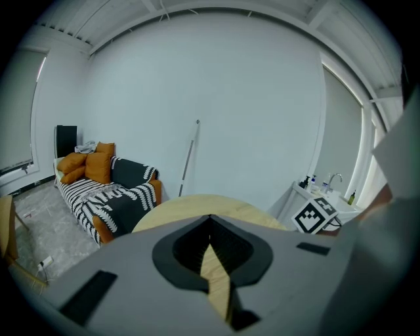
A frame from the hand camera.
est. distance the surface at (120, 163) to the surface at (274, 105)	1.65m
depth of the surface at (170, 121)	0.79m
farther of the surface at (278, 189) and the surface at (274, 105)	the surface at (278, 189)
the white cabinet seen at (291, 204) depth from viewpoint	0.78m
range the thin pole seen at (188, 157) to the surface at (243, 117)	0.56m
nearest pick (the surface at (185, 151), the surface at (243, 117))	the surface at (243, 117)
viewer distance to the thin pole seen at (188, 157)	0.79m
